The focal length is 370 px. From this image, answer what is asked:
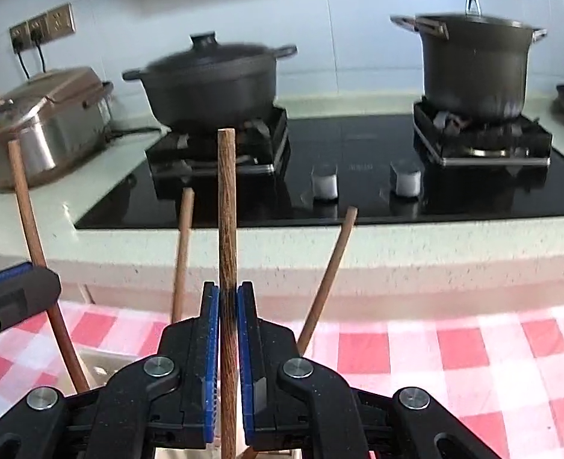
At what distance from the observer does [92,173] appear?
26.43 inches

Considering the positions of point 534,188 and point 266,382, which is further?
point 534,188

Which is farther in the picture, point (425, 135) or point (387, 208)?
point (425, 135)

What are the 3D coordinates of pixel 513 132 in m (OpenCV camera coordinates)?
(0.371, -0.141, 0.491)

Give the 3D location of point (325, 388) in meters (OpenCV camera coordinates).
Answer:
(0.010, 0.034, 0.074)

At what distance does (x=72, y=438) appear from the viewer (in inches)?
2.28

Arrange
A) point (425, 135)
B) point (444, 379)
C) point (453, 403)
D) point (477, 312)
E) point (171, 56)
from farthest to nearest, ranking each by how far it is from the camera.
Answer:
point (425, 135) → point (171, 56) → point (477, 312) → point (444, 379) → point (453, 403)

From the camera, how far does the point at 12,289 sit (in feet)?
0.374

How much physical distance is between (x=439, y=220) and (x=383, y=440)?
382mm

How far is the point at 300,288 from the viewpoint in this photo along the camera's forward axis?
37.7cm

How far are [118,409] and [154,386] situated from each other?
0.011 metres

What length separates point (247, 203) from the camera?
0.485 m

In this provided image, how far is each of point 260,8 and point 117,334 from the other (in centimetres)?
74.5

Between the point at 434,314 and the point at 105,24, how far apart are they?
97.9 cm

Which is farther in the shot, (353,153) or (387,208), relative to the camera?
(353,153)

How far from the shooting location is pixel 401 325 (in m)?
0.403

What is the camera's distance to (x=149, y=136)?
0.856 meters

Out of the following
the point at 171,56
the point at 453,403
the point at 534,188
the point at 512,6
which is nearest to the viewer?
the point at 453,403

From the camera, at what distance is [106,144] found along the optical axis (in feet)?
2.720

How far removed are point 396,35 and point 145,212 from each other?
0.685m

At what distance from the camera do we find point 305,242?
40.0 cm

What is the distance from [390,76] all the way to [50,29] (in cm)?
93.7

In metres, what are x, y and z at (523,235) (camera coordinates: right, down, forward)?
(0.278, 0.011, 0.361)
